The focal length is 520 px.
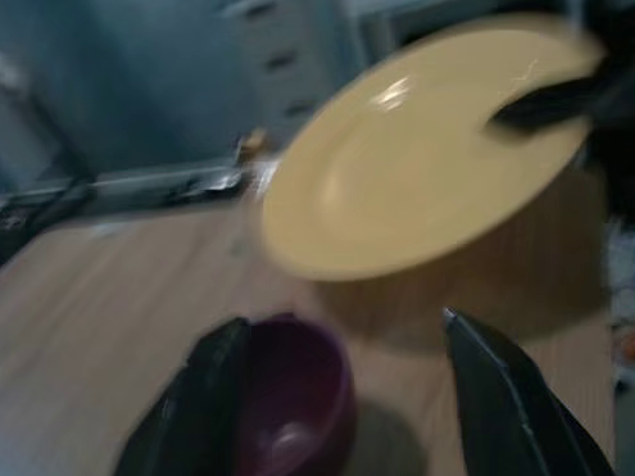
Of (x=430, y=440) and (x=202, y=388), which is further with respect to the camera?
(x=430, y=440)

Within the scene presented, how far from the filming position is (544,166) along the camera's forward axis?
273mm

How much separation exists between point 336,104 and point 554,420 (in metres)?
0.385

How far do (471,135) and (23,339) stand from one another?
1.496 feet

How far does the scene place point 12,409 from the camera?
16.16 inches

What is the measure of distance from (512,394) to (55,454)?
1.191 feet

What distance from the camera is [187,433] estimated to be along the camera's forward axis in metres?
0.072

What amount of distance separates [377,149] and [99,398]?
0.281 metres

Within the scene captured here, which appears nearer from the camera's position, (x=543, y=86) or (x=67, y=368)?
(x=543, y=86)

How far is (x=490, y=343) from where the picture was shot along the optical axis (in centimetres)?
8.9

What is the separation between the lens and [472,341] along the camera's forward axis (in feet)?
0.305

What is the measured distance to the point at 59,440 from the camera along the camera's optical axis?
0.357 meters

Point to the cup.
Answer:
(290, 399)

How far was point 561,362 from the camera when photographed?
0.864 feet

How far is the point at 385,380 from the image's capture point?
0.932ft

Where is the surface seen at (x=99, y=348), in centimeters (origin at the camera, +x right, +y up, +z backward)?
(-18.8, -9.5, -44.1)

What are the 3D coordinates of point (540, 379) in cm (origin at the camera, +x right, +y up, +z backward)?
(3.5, -2.2, -8.2)
